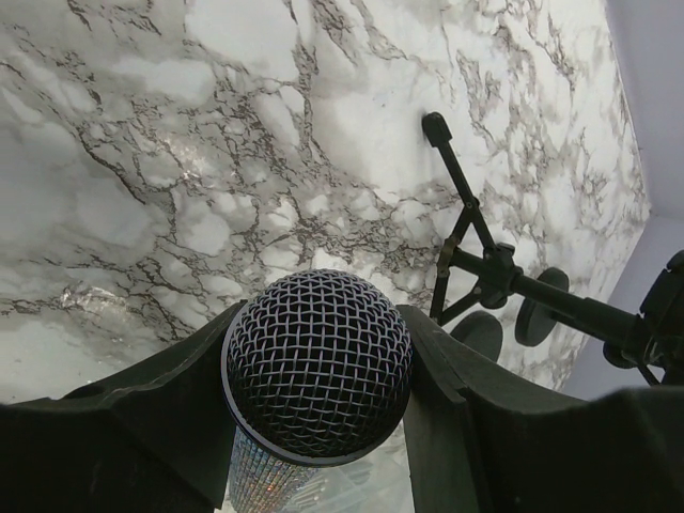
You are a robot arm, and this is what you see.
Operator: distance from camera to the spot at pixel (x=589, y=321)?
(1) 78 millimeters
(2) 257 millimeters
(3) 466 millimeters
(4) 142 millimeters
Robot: 2
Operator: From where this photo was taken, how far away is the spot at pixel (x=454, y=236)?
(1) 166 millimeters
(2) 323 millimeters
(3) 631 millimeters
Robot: 2
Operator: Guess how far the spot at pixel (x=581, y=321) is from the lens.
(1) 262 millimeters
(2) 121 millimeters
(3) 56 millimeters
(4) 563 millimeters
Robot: 1
